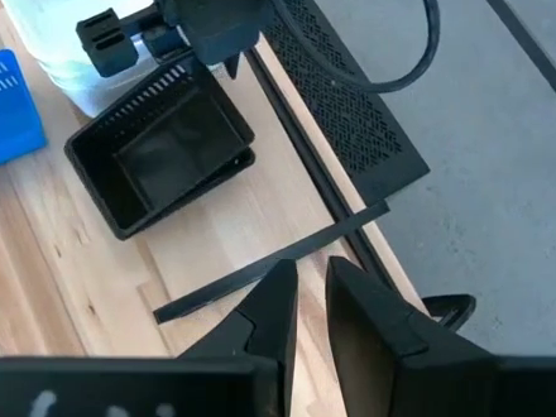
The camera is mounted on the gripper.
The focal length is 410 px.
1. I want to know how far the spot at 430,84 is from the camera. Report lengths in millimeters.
1582 mm, roughly.
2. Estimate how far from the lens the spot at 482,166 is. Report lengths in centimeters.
It's 151.4 cm away.
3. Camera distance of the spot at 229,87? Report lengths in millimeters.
517 mm, roughly.
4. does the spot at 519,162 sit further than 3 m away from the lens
No.
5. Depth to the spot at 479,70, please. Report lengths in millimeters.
Close to 1626 mm.
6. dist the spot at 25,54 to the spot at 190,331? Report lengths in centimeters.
Roughly 41.5 cm.
